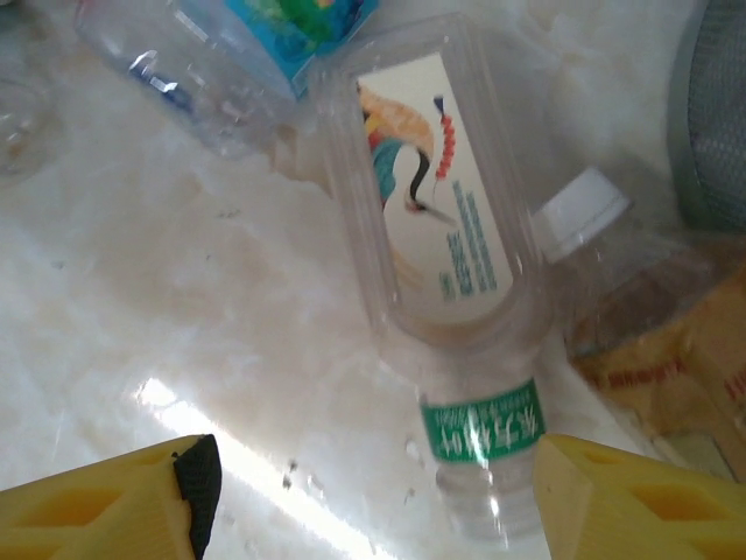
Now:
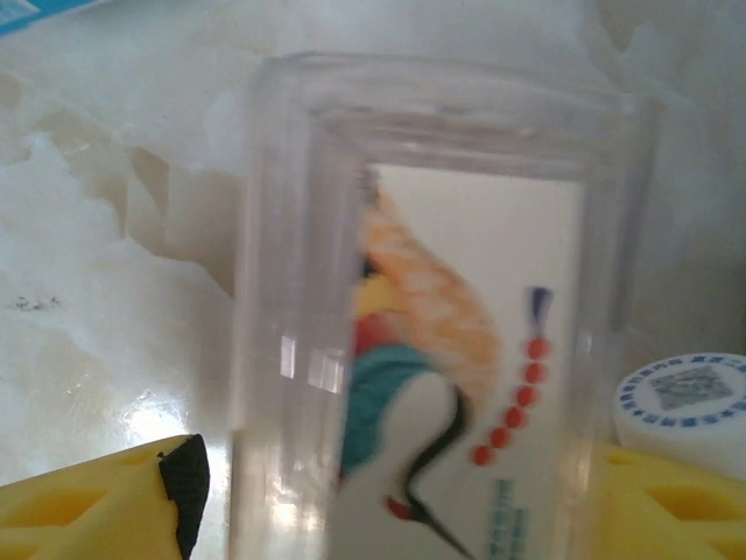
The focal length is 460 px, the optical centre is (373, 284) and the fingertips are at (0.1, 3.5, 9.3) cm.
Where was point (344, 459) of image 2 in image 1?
[381, 195]
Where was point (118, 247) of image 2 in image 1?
[271, 177]
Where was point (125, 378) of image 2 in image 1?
[274, 251]
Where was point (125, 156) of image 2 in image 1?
[275, 130]
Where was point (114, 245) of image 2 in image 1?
[269, 176]
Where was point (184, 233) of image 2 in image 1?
[305, 166]
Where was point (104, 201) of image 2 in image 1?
[264, 154]
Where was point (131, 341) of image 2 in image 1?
[277, 228]
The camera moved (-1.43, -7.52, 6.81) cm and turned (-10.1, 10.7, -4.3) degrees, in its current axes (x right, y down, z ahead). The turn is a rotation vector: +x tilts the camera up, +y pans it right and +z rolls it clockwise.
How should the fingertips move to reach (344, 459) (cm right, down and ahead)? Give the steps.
Same point in image 1: (381, 195)
Lens distortion: small
Without the rotation = (381, 195) rotated by (10.1, -10.7, 4.3) degrees = (303, 103)
Disparity in y = 103 - 459 = -356 px
Pixels from centre = 103 - 284 = -181 px
Depth = (focal length · move down - pixels from centre · move ahead) / disparity = (460 · (-7.52) - (-181) · 6.81) / (-356) = (-3459.2 - (-1232.61)) / (-356) = -2226.59 / (-356) = 6.3 cm
Right of the camera = (x - centre x) · depth / focal length = (344 - 373) · 6.3 / 460 = -0.4 cm
Down from the camera = (y - centre y) · depth / focal length = (459 - 284) · 6.3 / 460 = 2.4 cm
Offset = (right, down, depth) - fingertips = (-0.4, 2.4, 6.3) - (0.1, 3.5, 9.3) = (-0.5, -1.1, -3.0) cm
Would the fingertips close on that exact spot? no
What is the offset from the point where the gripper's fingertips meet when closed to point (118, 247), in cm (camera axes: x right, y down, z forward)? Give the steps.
Same point in image 1: (271, 177)
Lens distortion: small
Without the rotation = (271, 177) rotated by (10.1, -10.7, 4.3) degrees = (179, 65)
Disparity in y = 65 - 247 = -182 px
Pixels from centre = 65 - 284 = -219 px
Depth = (focal length · move down - pixels from centre · move ahead) / disparity = (460 · (-7.52) - (-219) · 6.81) / (-182) = (-3459.2 - (-1491.39)) / (-182) = -1967.81 / (-182) = 10.8 cm
Right of the camera = (x - centre x) · depth / focal length = (118 - 373) · 10.8 / 460 = -6.0 cm
Down from the camera = (y - centre y) · depth / focal length = (247 - 284) · 10.8 / 460 = -0.9 cm
Offset = (right, down, depth) - fingertips = (-6.0, -0.9, 10.8) - (0.1, 3.5, 9.3) = (-6.1, -4.4, 1.5) cm
Would the fingertips close on that exact spot? no
